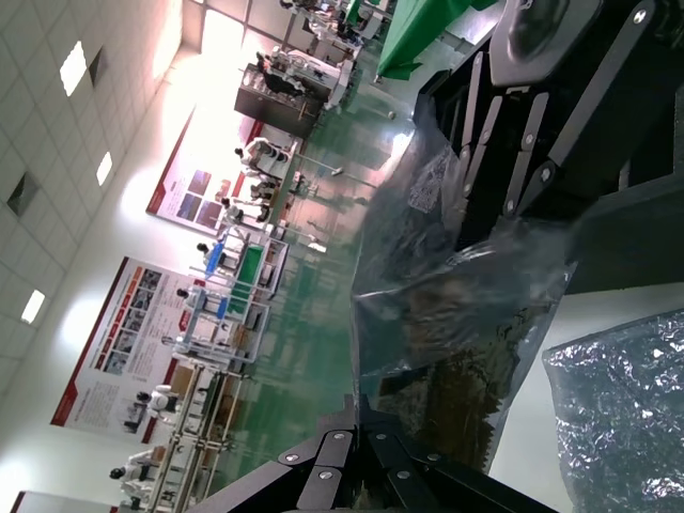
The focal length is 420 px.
Point (18, 412) lies at roughly 18.8 feet from the camera.
Comparing point (70, 482) and point (164, 31), the more distant object is point (164, 31).
Ranking point (289, 320) and point (141, 363) by depth, the farther comes out as point (141, 363).
The z-distance from the camera to point (185, 289) is 22.2 feet.
The camera sees point (94, 333) at a depth of 20.6 feet.
From point (18, 412) to point (289, 320) it is 13.4 feet.
